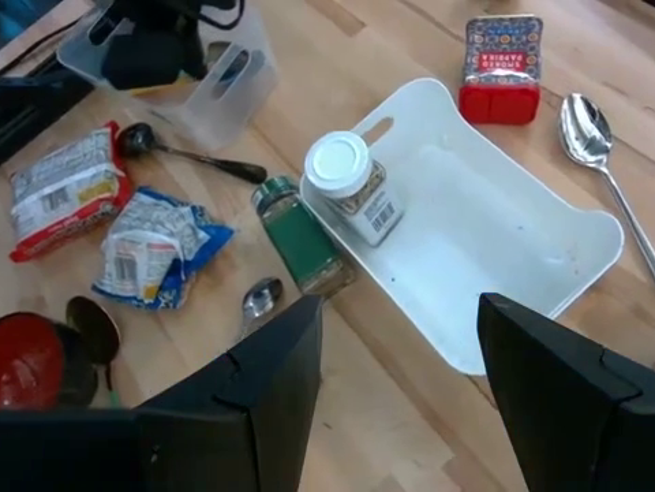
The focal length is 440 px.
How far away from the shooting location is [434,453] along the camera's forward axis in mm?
319

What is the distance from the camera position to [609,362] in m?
0.069

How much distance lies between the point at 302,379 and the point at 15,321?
15.82 inches

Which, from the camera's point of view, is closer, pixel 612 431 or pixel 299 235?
pixel 612 431

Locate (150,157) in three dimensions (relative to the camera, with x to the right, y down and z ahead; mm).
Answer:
(-190, -96, 501)

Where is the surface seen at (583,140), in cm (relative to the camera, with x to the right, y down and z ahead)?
(21.1, -8.7, 34.7)

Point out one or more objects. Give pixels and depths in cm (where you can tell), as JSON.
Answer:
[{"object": "clear tub", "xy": [228, 89]}, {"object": "white tray", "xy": [575, 253], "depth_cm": 32.0}, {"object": "white-capped spice jar", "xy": [348, 185], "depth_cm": 28.9}, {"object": "green jar", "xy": [296, 239], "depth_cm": 36.4}]

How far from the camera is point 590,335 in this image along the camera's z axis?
31.2 centimetres

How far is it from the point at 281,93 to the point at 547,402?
452 millimetres

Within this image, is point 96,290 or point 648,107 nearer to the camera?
point 648,107

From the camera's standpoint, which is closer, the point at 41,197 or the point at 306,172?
the point at 306,172

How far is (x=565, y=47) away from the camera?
0.396 metres

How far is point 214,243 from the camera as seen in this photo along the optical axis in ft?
1.337

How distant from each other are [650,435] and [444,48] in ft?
1.477

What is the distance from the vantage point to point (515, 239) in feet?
1.144

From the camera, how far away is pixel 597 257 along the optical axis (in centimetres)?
28.8

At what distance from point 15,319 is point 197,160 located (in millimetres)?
213

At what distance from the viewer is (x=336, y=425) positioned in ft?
1.140
